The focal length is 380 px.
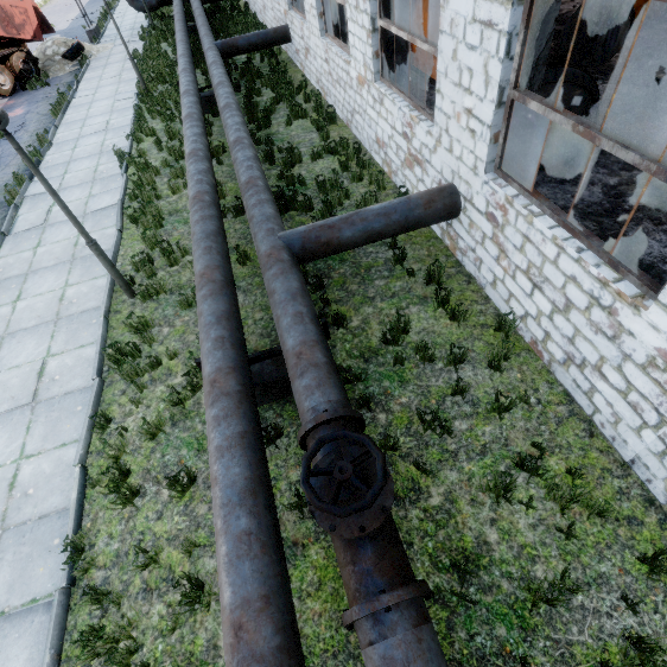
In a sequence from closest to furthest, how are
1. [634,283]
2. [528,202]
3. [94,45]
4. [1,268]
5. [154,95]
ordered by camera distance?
[634,283], [528,202], [1,268], [154,95], [94,45]

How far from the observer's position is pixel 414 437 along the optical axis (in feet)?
16.1

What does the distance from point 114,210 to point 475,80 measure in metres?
9.10

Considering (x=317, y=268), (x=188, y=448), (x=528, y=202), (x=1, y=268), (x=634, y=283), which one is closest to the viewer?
(x=634, y=283)

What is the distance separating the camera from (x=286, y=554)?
4254mm

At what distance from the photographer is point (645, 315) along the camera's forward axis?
3537 millimetres

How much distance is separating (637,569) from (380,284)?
5.04 m

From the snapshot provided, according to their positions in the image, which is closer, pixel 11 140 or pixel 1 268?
pixel 11 140

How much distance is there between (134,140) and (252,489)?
13262 mm

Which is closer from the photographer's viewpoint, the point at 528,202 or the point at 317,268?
the point at 528,202

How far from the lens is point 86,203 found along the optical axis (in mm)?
10564

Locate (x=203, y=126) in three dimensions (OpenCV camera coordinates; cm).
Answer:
(-331, -527, 990)

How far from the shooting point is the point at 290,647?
111 inches

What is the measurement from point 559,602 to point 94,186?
44.6ft

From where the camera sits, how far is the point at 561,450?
178 inches

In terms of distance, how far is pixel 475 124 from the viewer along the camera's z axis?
5.24m

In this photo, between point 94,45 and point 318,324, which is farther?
point 94,45

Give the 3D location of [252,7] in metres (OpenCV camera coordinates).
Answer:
(-4.91, -19.75, 23.65)

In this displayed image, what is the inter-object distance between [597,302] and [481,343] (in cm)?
183

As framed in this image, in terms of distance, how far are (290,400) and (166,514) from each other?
6.91 feet

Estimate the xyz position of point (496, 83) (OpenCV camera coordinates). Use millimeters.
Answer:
(1962, -2989, 4588)

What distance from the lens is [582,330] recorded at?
441 cm

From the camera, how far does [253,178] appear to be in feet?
24.2
